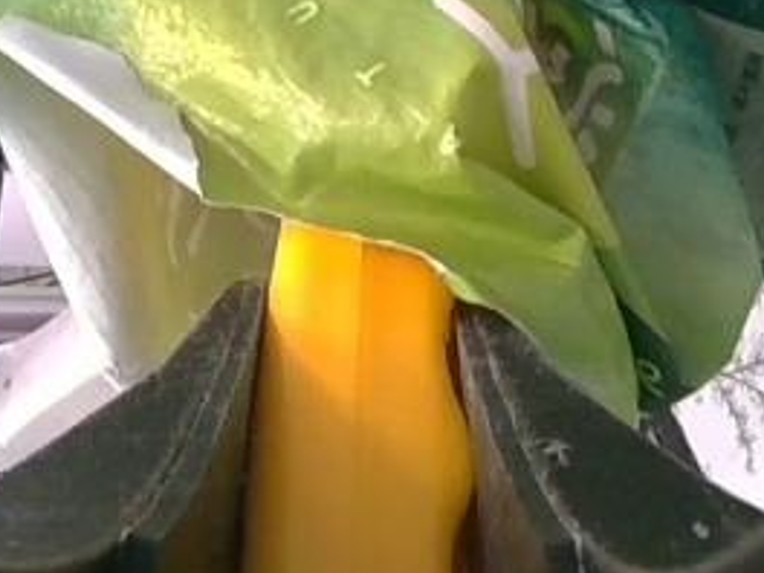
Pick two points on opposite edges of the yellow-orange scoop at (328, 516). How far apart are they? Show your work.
Actual span ≈ 1.9 cm
Endpoints: (247, 516), (464, 516)
Span in the image = 464 - 247 = 217 px
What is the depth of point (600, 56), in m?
0.145
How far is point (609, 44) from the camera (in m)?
0.145
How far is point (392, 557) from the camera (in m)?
0.097
